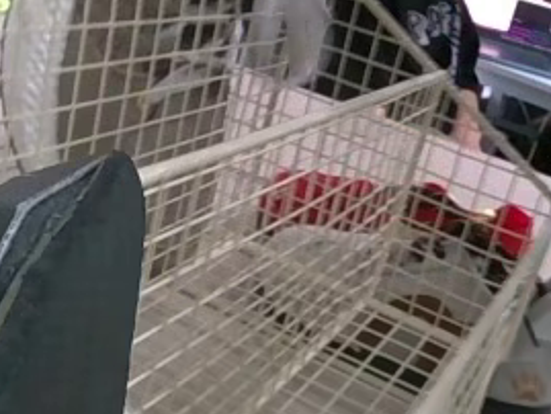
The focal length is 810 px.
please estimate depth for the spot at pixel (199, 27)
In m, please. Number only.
0.287
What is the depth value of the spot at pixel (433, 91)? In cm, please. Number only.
31.5
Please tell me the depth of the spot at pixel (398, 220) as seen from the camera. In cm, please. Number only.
37.8
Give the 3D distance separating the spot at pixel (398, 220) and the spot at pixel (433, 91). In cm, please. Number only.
8.1
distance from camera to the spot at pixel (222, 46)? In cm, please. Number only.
29.7
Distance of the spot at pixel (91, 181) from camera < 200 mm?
yes
